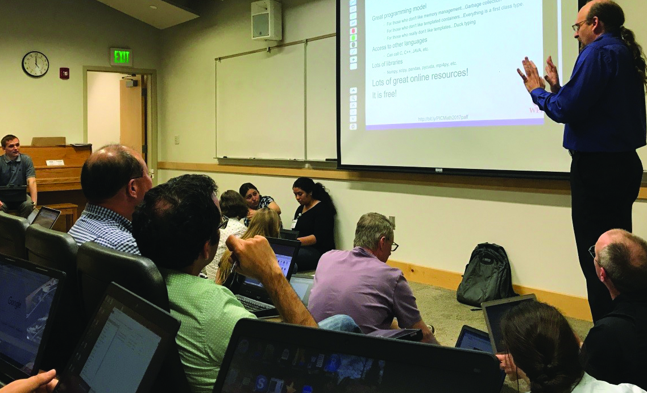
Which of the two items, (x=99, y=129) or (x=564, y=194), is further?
(x=99, y=129)

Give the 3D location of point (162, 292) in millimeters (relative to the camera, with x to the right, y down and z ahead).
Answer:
(-323, 192, 1216)

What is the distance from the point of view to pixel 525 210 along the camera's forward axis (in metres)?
4.45

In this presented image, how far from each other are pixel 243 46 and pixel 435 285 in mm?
3722

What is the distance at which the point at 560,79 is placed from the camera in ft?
13.4

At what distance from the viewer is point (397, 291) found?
7.89ft

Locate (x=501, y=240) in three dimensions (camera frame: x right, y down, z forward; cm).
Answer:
(135, 33, 462)

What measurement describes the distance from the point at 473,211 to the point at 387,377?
167 inches

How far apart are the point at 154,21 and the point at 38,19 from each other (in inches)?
57.3

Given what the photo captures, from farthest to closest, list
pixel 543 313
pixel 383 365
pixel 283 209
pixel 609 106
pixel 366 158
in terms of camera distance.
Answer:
pixel 283 209 > pixel 366 158 > pixel 609 106 > pixel 543 313 > pixel 383 365

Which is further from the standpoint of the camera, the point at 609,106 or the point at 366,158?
the point at 366,158

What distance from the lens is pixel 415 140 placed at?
5098 mm

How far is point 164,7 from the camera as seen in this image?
25.0 feet

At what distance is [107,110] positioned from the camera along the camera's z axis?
10.2 metres

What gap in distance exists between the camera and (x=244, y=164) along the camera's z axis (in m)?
7.23

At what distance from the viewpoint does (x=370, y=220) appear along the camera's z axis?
8.97 feet

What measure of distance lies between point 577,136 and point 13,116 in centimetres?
706

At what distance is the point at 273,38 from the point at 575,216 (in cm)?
427

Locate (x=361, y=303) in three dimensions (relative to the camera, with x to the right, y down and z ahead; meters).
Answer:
(0.15, 0.41, 2.34)

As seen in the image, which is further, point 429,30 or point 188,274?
point 429,30

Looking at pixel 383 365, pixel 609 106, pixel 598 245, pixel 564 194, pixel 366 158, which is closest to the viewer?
pixel 383 365

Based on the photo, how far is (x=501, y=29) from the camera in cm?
437

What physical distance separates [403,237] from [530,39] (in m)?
2.00
